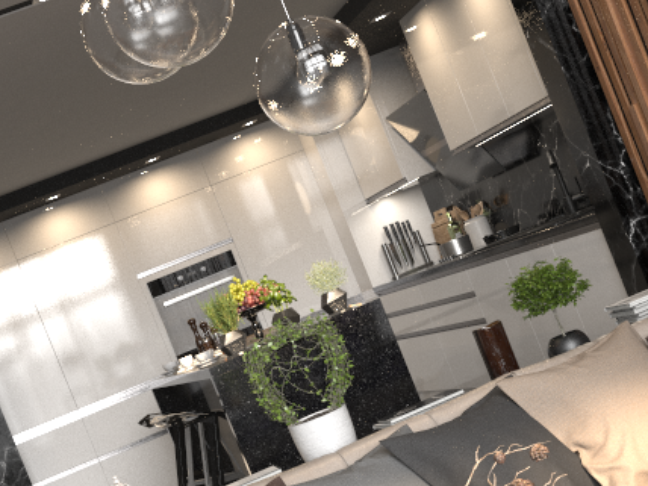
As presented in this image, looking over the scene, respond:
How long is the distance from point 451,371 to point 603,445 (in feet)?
14.9

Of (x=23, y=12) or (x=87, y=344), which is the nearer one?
(x=23, y=12)

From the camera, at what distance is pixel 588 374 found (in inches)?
163

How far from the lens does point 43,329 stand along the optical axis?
9055 millimetres

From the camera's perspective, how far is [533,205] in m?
8.04

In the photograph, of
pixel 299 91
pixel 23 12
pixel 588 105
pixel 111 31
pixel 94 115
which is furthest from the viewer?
pixel 94 115

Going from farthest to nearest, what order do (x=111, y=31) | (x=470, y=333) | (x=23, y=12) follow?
(x=470, y=333) → (x=23, y=12) → (x=111, y=31)

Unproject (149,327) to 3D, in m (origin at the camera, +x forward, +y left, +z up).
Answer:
(9.24, 1.23, -0.60)

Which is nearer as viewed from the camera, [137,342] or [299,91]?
[299,91]

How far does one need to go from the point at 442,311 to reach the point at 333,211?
5.18 ft

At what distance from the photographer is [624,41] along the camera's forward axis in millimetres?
5620

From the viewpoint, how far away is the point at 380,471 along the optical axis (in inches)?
155

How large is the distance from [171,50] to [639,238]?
3933 millimetres

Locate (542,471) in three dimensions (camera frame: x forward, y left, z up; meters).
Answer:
(3.92, -0.64, -0.67)

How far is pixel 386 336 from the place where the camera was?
6379 mm

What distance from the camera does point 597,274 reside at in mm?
6307

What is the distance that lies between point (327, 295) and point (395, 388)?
21.9 inches

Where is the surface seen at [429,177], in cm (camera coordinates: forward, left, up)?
(936, -72, 44)

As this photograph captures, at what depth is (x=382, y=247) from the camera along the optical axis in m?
9.38

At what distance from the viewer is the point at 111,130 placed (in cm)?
801

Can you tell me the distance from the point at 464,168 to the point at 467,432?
4.48 m

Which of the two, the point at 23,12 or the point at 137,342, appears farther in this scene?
the point at 137,342

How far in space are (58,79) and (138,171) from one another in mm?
3269
